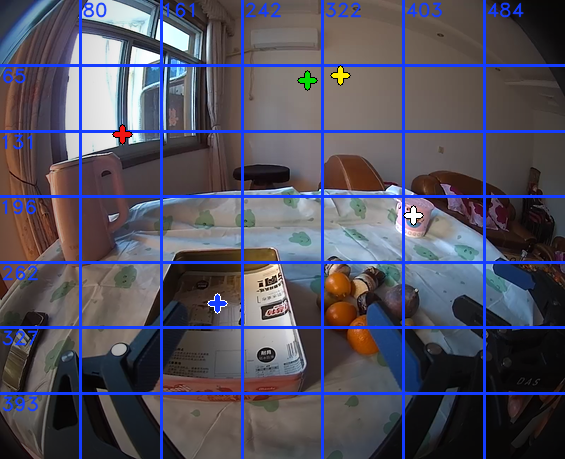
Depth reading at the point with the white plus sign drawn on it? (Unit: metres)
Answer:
approx. 0.43 metres
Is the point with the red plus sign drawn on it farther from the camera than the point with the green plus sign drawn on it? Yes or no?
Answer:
no
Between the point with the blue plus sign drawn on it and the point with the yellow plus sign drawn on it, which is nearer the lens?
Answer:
the point with the blue plus sign drawn on it
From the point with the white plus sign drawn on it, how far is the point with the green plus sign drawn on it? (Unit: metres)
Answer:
approx. 2.36 metres
